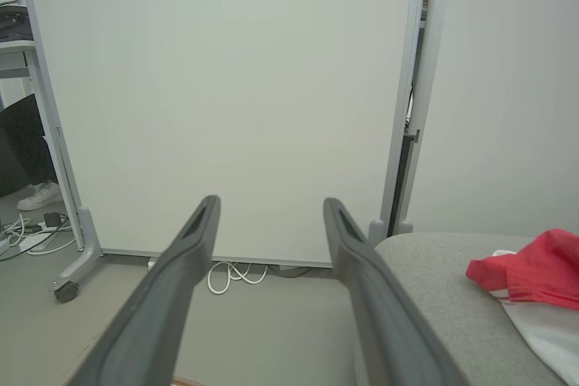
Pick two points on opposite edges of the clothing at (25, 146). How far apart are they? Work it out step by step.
Actual size: about 44.4 cm
Opposite edges: (14, 103), (36, 184)
Size in the image = sqrt((36 - 14)^2 + (184 - 103)^2) = 84 px
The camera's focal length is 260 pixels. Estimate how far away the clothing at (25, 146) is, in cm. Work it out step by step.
Distance = focal length * actual size / size in the image = 260 * 44.4 / 84 = 137.4 cm
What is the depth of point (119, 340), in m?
0.053
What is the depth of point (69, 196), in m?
1.005
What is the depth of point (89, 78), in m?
0.720
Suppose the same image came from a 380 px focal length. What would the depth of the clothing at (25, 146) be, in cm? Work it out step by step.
Distance = focal length * actual size / size in the image = 380 * 44.4 / 84 = 200.9 cm
